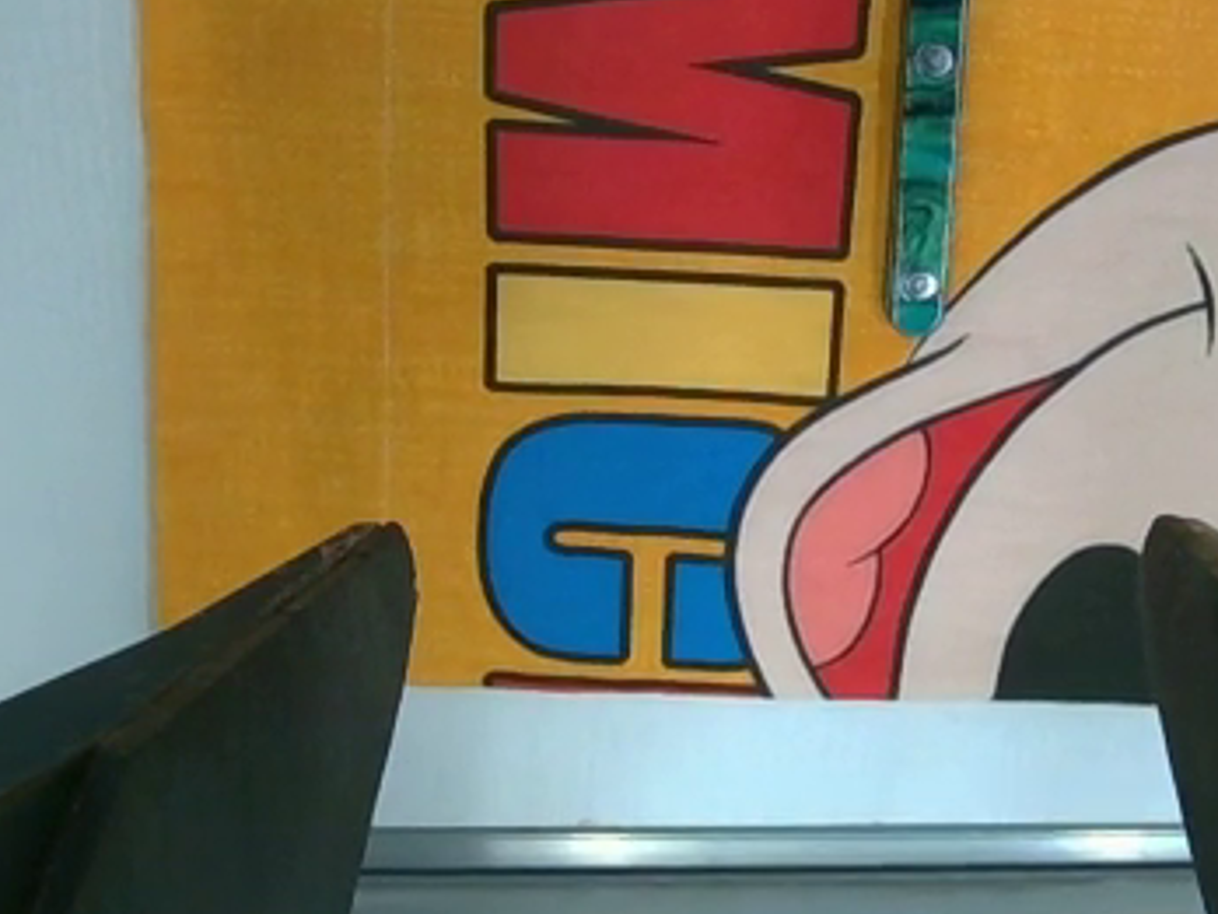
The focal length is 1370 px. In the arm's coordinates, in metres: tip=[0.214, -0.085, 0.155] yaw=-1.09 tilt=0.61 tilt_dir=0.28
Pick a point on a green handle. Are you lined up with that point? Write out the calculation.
Green handle: at (929, 64)
Going straight down, the gripper lands at: (685, 292)
Offset right in the image: about 0.048 m
Offset up in the image: about 0.046 m
Image right, in the arm's axes = (cos(yaw), sin(yaw)) = (cos(-1.09), sin(-1.09)) = (0.462, -0.887)
Image up, in the arm's axes = (-sin(yaw), cos(yaw)) = (0.887, 0.462)
Move = offset right * image right + offset up * image up = 0.048 * (0.462, -0.887) + 0.046 * (0.887, 0.462) = (0.063, -0.021) m
Target = tip + move = (0.214, -0.085) + (0.063, -0.021) = (0.277, -0.106) m
Length of the move = sqrt(0.063^2 + (-0.021)^2) = 0.066 m
Lined up (within 0.02 m)? 0.066 >= 0.02, so no
